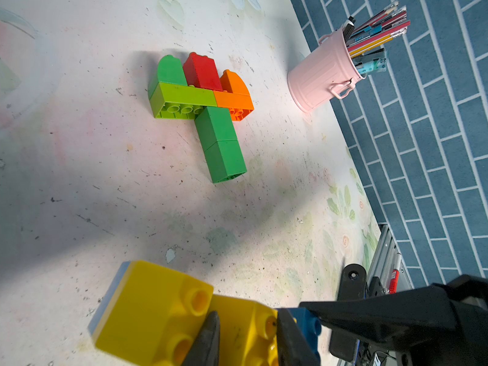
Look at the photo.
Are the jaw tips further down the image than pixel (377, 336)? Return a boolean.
false

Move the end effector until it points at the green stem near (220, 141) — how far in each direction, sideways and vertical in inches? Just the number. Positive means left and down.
1.2, -1.3

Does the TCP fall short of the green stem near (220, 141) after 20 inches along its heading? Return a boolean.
false

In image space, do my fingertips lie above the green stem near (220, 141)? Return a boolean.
false

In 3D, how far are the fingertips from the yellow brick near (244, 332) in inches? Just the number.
0.6

